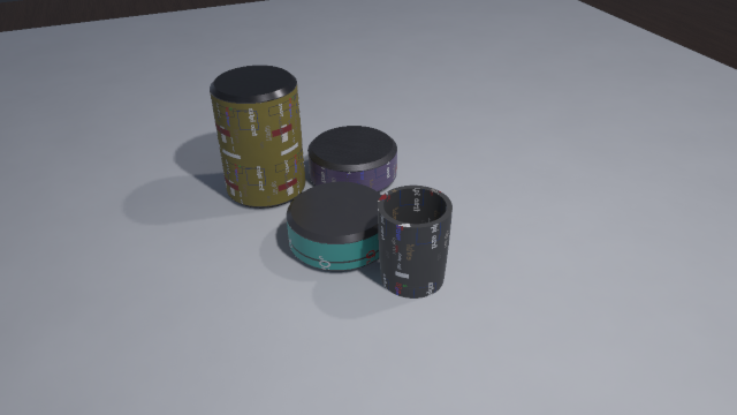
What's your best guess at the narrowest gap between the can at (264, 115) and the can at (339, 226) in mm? 31
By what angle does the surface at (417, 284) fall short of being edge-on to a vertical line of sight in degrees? 3
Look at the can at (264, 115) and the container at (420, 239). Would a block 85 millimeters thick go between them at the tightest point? Yes.
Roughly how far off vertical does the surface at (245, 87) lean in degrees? 90
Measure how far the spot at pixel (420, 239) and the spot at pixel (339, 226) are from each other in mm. 78
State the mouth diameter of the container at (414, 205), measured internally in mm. 45
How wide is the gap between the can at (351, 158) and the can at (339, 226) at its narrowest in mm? 20
